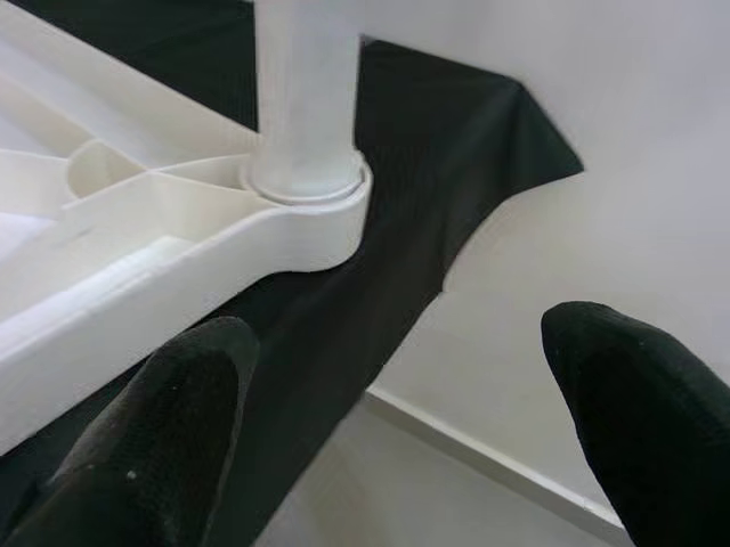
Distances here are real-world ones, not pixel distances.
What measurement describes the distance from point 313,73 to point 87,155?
0.410ft

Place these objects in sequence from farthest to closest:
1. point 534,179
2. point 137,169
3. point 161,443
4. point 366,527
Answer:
point 366,527 → point 534,179 → point 137,169 → point 161,443

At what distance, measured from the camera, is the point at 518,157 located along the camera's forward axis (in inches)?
18.36

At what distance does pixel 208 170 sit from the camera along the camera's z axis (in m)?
0.218

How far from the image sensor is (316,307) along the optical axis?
212mm

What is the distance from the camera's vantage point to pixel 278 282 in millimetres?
217

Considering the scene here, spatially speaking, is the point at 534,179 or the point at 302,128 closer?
the point at 302,128

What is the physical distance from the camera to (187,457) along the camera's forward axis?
0.067m

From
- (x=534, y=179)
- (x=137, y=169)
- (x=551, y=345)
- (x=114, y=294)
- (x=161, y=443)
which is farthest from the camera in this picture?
(x=534, y=179)

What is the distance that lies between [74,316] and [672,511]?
16.7cm

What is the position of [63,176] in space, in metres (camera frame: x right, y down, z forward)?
(-0.143, -0.045, 0.218)

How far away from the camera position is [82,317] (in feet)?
0.509

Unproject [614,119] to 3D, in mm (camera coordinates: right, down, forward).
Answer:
(241, -150, 452)

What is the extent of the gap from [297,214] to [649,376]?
159 millimetres

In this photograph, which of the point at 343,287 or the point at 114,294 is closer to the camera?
the point at 114,294

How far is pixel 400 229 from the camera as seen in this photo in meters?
0.268

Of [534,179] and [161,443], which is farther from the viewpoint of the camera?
[534,179]

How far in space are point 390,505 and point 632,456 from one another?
2.838ft

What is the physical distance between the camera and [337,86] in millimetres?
187

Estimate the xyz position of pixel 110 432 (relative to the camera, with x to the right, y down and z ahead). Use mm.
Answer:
(-34, 21, 62)

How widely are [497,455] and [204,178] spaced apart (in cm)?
82.3

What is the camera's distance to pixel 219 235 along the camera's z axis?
0.620ft
